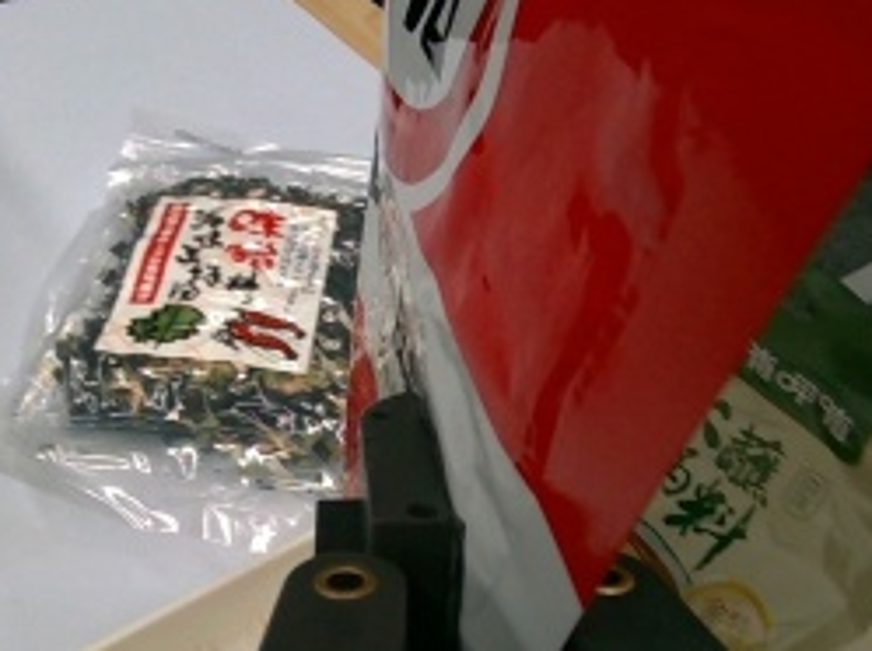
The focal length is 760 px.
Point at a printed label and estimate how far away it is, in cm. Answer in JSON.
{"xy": [229, 264], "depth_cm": 39.0}
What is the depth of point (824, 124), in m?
0.039
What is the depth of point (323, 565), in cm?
7.4
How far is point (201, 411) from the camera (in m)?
0.335
